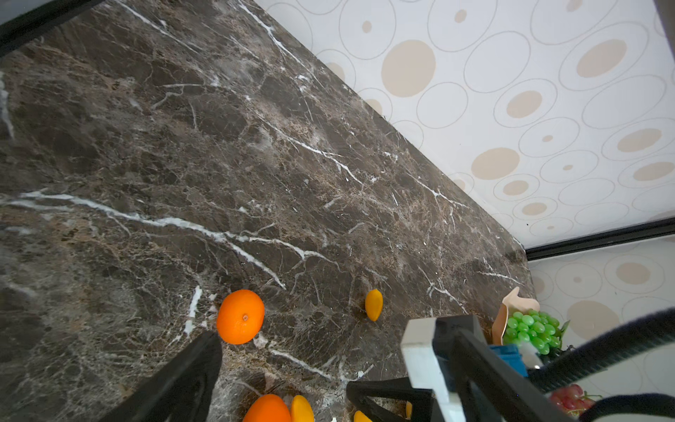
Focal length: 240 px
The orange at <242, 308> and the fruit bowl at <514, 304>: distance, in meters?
0.584 m
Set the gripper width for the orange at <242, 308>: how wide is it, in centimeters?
4.1 cm
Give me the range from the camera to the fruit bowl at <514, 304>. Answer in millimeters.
525 mm
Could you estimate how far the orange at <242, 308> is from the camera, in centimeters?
21.9 cm
